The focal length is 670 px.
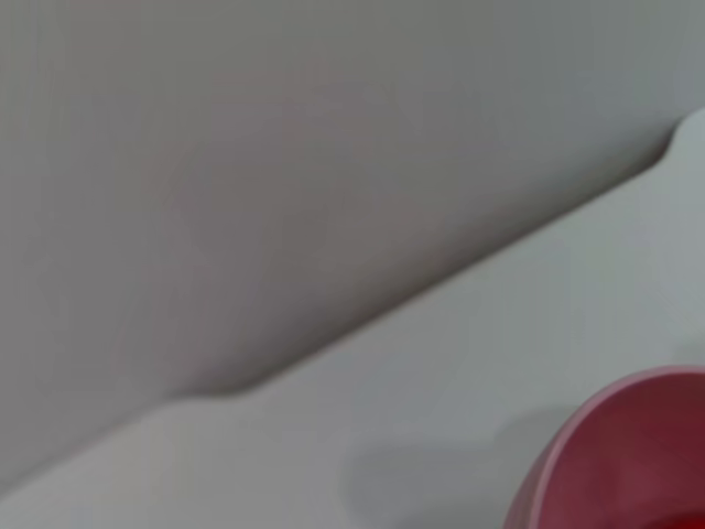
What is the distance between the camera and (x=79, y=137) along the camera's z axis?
0.271 metres

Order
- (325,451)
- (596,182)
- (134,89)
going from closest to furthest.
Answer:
(134,89) → (325,451) → (596,182)

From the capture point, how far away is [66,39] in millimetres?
245

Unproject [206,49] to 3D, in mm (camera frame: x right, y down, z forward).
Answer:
(-55, -87, 270)

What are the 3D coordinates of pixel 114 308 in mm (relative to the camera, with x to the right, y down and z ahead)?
(-116, 20, 338)

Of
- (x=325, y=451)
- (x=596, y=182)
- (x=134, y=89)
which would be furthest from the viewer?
(x=596, y=182)

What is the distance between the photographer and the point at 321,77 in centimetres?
30.8

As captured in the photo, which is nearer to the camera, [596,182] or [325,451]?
[325,451]

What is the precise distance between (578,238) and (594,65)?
0.345 feet

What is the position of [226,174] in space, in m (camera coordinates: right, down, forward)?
(-0.056, -0.044, 0.317)

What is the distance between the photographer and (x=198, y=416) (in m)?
0.394

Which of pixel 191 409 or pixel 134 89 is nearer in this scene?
pixel 134 89

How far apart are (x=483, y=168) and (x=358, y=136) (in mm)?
105

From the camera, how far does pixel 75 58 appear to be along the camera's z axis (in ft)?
0.822

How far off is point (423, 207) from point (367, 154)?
0.068 m

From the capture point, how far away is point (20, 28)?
0.774 feet

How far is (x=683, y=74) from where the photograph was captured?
1.499 ft

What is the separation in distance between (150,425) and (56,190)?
0.556 feet

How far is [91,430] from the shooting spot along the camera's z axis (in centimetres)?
39.3

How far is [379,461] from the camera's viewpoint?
35.6cm

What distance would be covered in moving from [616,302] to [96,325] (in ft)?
0.945

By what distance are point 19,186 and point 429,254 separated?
0.254 m

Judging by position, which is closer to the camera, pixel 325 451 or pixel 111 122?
pixel 111 122
